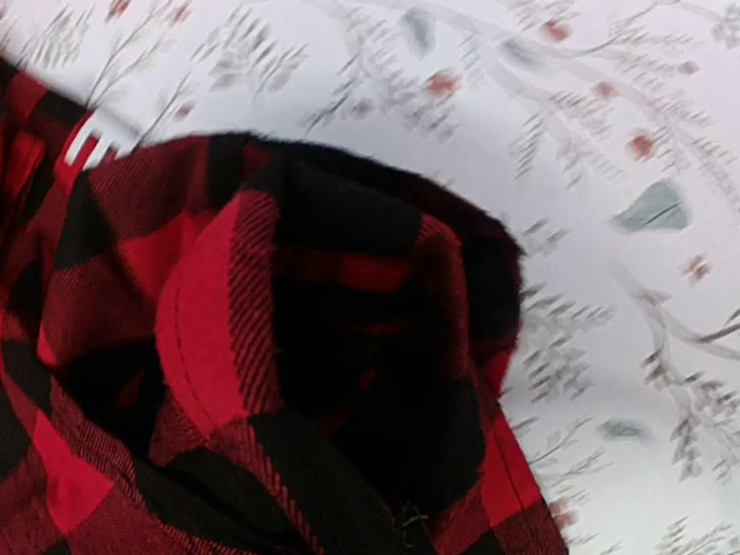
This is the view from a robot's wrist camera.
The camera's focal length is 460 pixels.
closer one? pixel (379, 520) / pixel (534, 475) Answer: pixel (379, 520)
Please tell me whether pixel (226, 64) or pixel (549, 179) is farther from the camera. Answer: pixel (226, 64)
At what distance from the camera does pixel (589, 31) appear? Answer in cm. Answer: approximately 15.1 cm
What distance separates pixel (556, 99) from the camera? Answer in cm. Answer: approximately 15.1 cm
